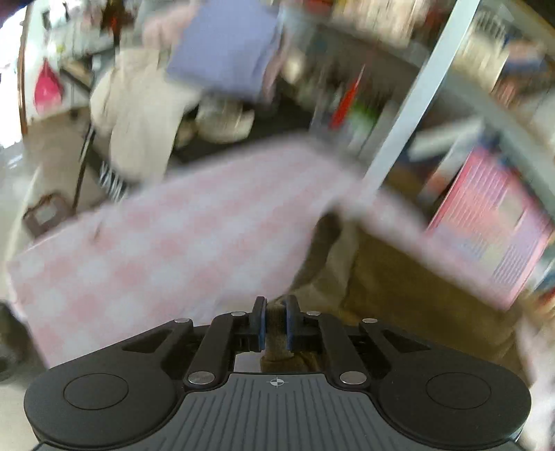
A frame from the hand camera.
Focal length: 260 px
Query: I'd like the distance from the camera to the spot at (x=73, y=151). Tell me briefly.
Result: I'd say 41.6 inches.
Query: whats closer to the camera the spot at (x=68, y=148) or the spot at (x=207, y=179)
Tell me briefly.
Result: Should be the spot at (x=207, y=179).
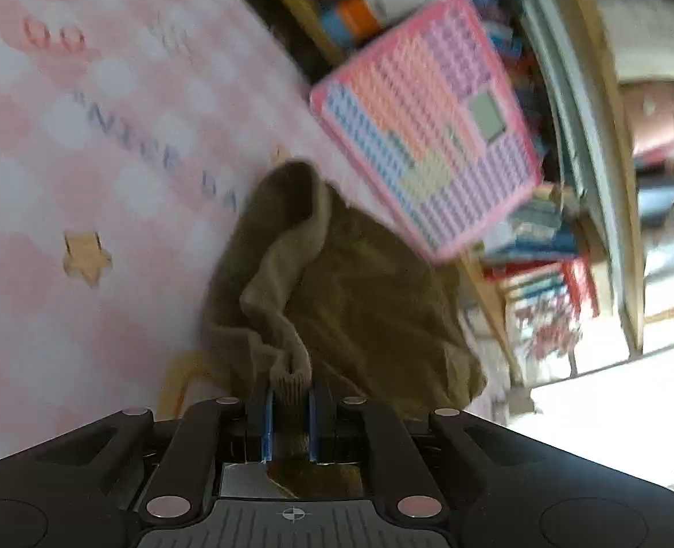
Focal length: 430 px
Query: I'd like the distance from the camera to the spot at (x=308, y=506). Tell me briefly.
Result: I'd say 2.4 inches.
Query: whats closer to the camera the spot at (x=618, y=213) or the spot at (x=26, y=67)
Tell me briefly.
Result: Should be the spot at (x=26, y=67).
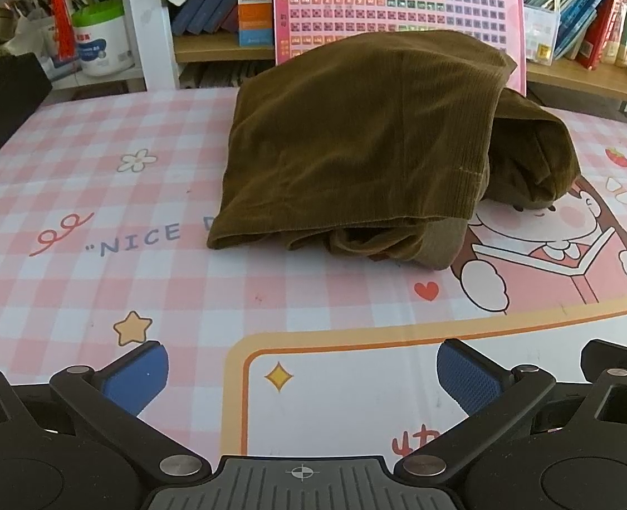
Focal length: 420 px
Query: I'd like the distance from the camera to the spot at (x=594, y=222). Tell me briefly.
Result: I'd say 12.5 inches.
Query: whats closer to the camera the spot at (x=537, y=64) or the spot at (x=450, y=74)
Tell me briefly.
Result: Should be the spot at (x=450, y=74).
